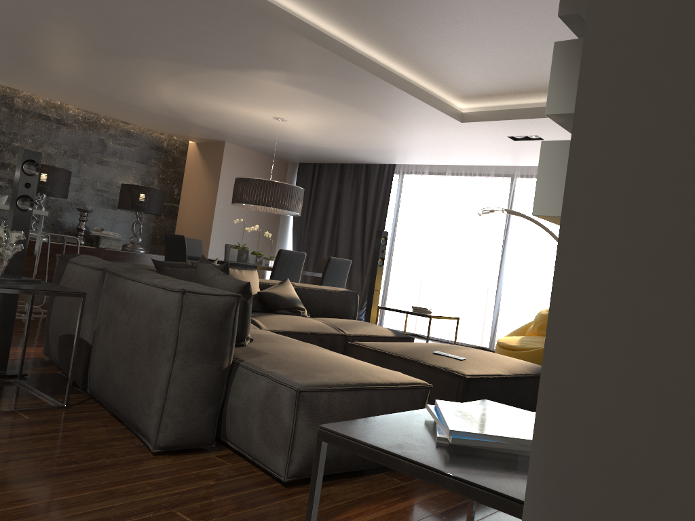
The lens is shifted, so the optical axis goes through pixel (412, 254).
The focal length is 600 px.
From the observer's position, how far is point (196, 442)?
2480 mm

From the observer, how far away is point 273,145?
344 inches

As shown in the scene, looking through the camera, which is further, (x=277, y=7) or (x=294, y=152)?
(x=294, y=152)

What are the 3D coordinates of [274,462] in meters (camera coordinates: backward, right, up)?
(-2.28, -0.53, -0.80)

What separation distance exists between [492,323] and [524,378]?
15.7 ft

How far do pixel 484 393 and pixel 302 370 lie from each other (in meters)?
1.16

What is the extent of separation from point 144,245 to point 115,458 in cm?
742

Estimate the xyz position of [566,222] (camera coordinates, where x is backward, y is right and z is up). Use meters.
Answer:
(-0.61, 0.16, 0.03)

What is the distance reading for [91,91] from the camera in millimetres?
6967

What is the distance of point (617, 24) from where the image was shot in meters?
0.60

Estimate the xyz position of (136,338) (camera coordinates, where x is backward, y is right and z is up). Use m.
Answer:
(-2.59, -1.20, -0.36)

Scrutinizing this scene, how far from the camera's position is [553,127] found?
230 inches

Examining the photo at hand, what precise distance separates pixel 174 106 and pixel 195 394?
5.63m

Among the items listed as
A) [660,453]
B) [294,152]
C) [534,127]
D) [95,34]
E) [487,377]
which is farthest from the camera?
[294,152]

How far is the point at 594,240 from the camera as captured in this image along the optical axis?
58 cm

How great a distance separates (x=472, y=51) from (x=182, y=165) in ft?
20.6

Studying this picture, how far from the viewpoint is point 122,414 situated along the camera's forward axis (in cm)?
267

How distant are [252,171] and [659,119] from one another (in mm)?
9343

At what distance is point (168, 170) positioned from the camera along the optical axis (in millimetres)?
9271

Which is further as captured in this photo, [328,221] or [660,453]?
[328,221]

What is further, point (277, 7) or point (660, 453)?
point (277, 7)

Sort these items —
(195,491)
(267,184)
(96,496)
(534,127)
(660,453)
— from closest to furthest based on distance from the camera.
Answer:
(660,453)
(96,496)
(195,491)
(534,127)
(267,184)

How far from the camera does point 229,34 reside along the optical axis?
4.56 meters
